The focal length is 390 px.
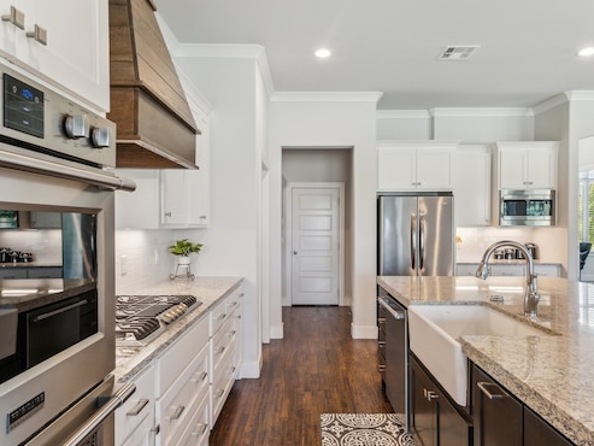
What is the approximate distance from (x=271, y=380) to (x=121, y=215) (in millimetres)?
1892

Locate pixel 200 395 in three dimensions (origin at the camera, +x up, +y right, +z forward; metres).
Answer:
(-0.93, -0.51, 2.07)

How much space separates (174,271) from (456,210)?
364 centimetres

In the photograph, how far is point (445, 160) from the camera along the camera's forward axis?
4.88 metres

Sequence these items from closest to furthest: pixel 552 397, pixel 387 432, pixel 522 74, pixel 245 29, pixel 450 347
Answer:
pixel 552 397, pixel 450 347, pixel 387 432, pixel 245 29, pixel 522 74

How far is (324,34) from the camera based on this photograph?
3.26 m

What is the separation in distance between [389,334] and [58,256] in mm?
2263

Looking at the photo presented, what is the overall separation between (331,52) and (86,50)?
2.89m

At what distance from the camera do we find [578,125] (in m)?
4.60

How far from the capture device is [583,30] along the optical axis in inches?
124

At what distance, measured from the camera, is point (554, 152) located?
191 inches

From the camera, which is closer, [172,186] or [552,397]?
[552,397]

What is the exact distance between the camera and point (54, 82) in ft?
3.07

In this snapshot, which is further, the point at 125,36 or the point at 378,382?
the point at 378,382

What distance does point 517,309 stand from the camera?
1821mm

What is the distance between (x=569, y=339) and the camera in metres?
1.30

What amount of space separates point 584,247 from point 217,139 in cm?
688

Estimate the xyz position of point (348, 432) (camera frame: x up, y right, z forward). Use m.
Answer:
(-1.35, 0.34, 2.45)

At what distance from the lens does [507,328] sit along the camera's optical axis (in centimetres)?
181

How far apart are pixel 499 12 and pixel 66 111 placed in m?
3.16

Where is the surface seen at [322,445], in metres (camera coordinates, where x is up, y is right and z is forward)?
(-1.36, 0.16, 2.32)

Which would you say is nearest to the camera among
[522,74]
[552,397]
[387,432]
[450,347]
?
[552,397]

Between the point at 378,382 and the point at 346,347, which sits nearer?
the point at 378,382
